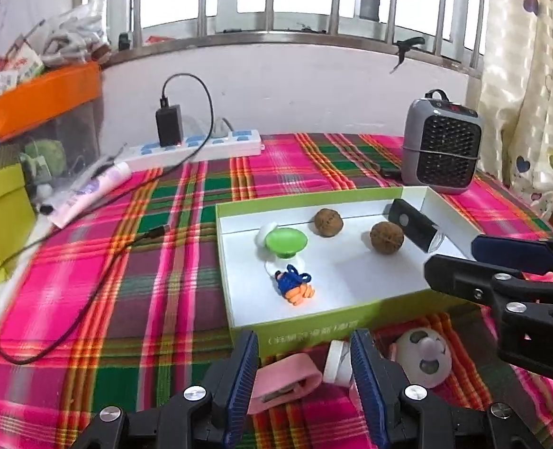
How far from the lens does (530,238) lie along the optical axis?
286mm

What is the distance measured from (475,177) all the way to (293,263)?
0.423 m

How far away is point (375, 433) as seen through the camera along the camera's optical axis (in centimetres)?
6.2

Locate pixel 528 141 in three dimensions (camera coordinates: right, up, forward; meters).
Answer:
(0.665, 0.259, 0.547)

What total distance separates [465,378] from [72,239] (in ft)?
1.349

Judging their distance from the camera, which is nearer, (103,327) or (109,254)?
(103,327)

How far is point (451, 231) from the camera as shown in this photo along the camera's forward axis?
0.273 m

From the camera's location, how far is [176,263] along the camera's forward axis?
253 millimetres

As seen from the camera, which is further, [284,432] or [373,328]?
[373,328]

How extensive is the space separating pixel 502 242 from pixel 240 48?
57.9 centimetres

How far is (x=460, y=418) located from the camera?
0.182 feet

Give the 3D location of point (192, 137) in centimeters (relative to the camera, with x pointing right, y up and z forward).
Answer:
(-15.0, 15.6, 49.0)

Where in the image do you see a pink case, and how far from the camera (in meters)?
[287, 382], 0.138 meters

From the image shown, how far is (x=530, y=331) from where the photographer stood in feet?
0.183

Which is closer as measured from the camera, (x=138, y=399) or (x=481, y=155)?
(x=138, y=399)

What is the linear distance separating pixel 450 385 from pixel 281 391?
113 mm

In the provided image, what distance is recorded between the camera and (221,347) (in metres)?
0.181

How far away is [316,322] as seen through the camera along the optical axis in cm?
16.2
